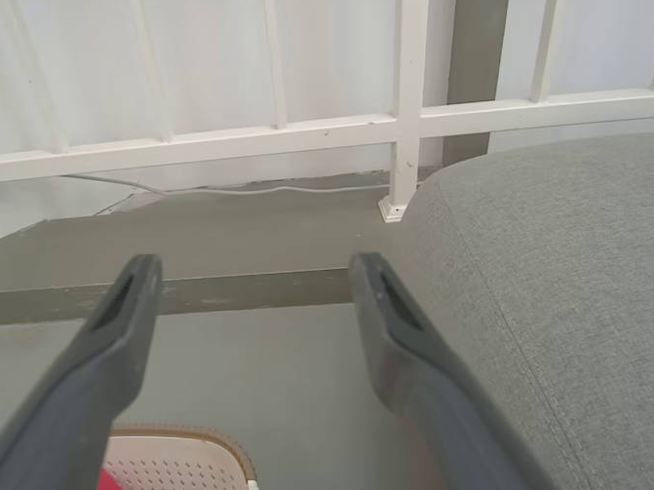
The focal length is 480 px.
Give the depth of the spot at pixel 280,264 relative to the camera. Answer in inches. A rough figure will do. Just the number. 31
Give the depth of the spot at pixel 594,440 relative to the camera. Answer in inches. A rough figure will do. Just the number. 10
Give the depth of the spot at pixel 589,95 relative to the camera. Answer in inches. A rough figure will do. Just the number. 32
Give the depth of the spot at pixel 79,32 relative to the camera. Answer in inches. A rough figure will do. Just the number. 34
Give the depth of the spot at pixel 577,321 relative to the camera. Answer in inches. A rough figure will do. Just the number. 12
